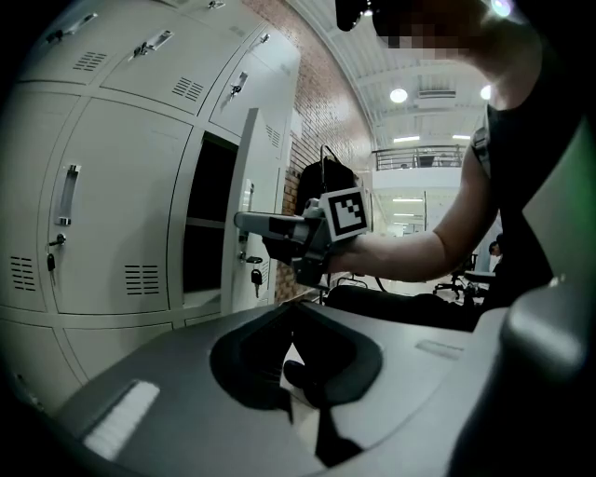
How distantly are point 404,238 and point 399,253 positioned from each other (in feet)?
0.11

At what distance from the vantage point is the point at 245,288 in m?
0.25

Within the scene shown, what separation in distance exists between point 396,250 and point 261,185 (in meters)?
0.29

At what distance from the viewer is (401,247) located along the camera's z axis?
0.662ft

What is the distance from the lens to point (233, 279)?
19.8cm

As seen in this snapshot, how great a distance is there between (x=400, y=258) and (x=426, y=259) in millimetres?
48

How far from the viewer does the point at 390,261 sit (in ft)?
0.67

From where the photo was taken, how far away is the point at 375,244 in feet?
0.68

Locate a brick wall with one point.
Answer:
(306, 122)

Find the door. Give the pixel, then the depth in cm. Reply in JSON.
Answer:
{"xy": [244, 177], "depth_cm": 20.2}

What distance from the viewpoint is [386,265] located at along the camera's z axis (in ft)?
0.68

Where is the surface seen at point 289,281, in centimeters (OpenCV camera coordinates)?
(-8.2, 36.8, 114.3)

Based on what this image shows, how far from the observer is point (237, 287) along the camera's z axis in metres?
0.21

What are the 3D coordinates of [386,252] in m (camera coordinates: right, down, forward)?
(0.141, 0.023, 0.204)

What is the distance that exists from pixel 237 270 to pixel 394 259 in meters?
0.25

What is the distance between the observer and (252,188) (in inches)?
9.80
